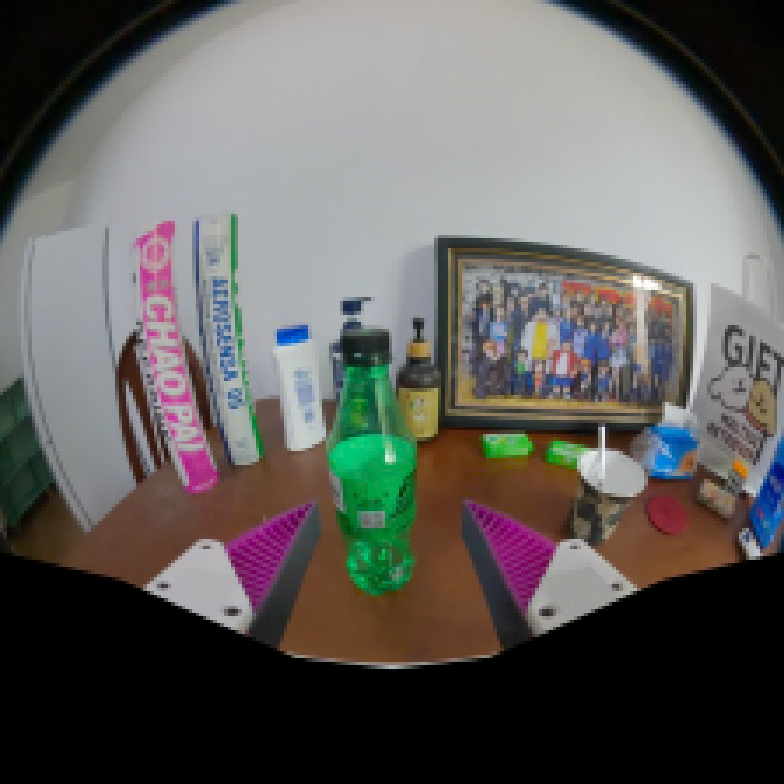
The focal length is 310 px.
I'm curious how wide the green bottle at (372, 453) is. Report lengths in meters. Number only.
0.056
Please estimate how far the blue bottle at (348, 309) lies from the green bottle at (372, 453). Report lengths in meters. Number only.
0.319
